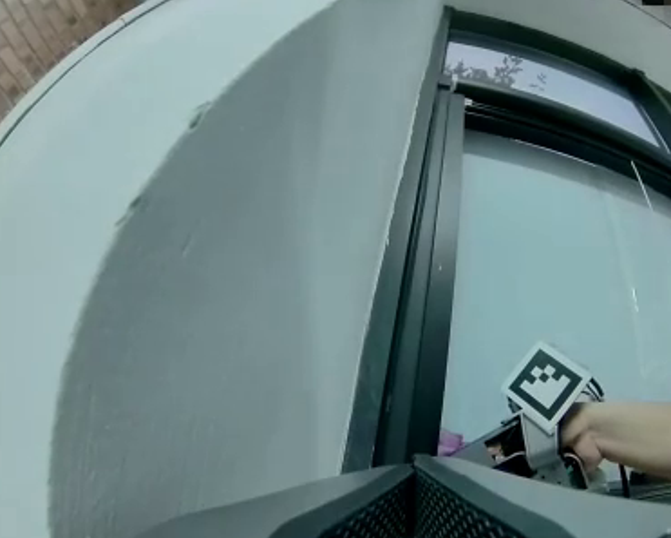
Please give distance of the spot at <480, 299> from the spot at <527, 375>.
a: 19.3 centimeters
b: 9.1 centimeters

a

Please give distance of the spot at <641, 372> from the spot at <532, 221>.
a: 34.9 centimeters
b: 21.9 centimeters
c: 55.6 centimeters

a

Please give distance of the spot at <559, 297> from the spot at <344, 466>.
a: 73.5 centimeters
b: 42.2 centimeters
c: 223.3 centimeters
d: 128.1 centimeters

b

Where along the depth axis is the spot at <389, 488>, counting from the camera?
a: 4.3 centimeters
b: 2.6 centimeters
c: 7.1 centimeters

c

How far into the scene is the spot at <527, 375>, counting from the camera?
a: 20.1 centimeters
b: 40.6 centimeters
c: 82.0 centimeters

a

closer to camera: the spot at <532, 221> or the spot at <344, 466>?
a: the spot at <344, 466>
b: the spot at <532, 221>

a

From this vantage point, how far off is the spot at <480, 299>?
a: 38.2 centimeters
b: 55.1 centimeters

a

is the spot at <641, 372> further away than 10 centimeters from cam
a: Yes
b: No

a

